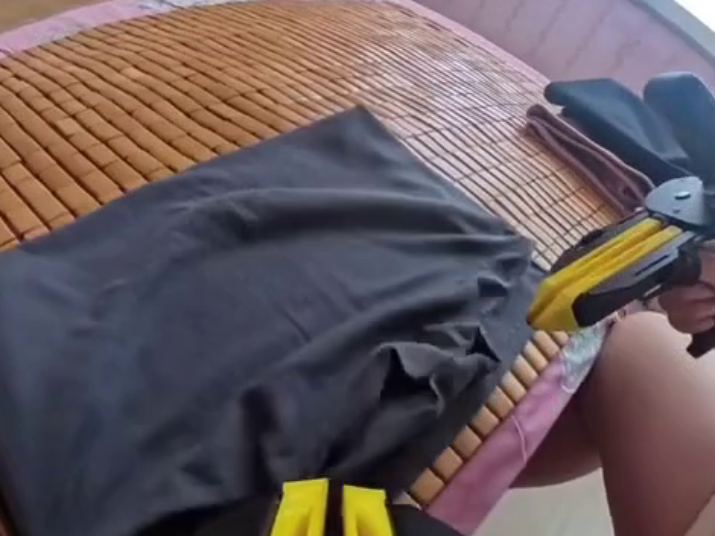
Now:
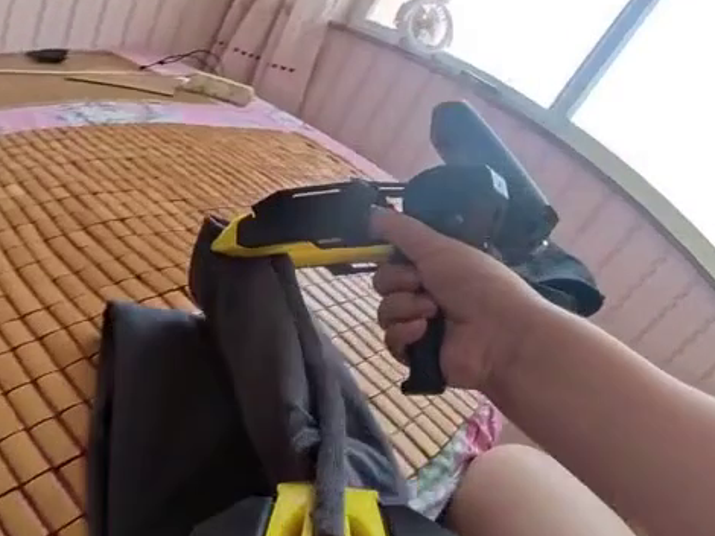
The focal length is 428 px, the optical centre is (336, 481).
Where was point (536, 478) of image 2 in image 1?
[679, 346]
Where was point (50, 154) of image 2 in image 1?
[153, 38]
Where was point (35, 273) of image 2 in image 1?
[192, 143]
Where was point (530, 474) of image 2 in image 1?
[673, 341]
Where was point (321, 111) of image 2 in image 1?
out of view
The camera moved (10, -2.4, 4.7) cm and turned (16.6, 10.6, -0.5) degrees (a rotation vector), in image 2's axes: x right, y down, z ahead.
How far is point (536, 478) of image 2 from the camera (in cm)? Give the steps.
Same point in image 1: (679, 346)
Lens distortion: too large to triangulate
Depth by eye: about 42.9 cm
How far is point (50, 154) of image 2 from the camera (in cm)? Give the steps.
Same point in image 1: (153, 38)
Lens distortion: too large to triangulate
Depth by eye: about 49.0 cm
